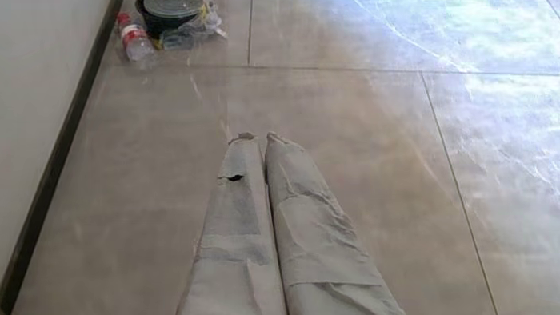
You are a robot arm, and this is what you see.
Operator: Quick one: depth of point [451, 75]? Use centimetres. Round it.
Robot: ~127 centimeters.
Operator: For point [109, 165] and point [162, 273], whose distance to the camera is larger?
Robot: Point [109, 165].
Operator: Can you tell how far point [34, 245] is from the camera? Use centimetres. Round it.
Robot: ~86 centimeters.
